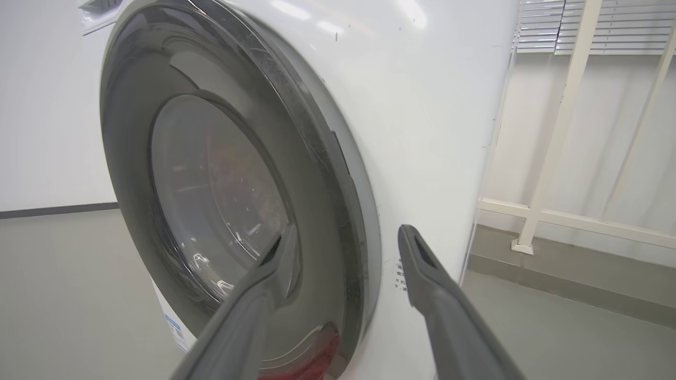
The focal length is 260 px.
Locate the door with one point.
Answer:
[316, 173]

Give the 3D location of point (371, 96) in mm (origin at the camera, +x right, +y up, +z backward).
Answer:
(24, 84, -189)

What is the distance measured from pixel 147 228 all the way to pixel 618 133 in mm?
1397

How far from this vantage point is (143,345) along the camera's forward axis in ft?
2.267

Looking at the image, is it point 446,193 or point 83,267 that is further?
point 83,267

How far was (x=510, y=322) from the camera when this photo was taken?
2.564 feet

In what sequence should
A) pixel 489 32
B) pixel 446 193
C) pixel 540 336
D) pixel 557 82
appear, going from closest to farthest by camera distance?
pixel 489 32 < pixel 446 193 < pixel 540 336 < pixel 557 82

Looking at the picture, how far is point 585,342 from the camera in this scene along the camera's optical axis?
27.97 inches

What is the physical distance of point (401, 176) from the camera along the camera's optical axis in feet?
0.646

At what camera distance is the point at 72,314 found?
0.761m

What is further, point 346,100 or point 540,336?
point 540,336

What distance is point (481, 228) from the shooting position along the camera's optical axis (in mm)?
1178

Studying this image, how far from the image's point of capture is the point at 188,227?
1.381 ft

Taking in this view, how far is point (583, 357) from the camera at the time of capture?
66.5cm

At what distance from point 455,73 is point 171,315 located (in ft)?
2.209

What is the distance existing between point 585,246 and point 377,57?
133.8 centimetres

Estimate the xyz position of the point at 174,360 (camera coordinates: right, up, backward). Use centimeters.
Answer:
(-41.8, -38.2, -65.1)

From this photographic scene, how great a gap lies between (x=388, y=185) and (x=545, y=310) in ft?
3.152
